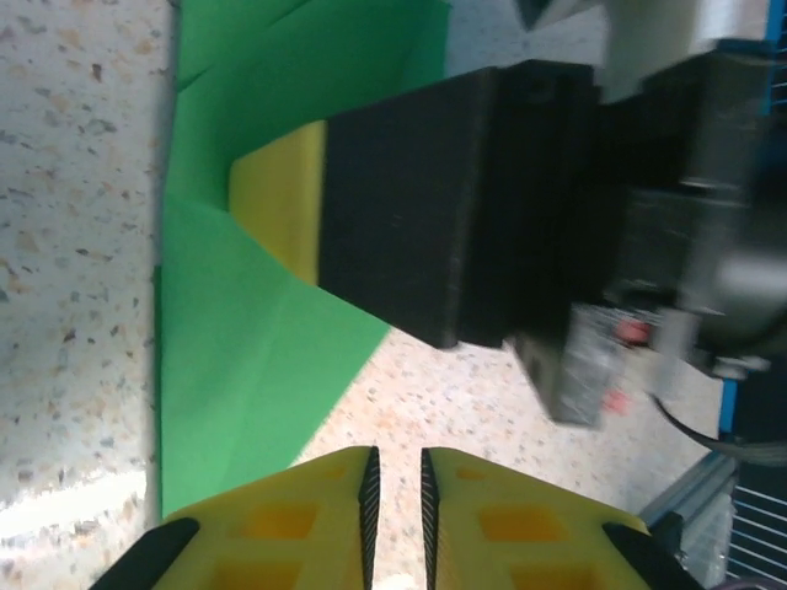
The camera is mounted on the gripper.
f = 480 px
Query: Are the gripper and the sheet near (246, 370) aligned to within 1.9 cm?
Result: Nope.
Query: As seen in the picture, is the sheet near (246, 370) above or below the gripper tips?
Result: Above.
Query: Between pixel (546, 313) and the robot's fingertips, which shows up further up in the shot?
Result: Pixel (546, 313).
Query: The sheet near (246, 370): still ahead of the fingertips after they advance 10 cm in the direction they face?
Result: Nope.
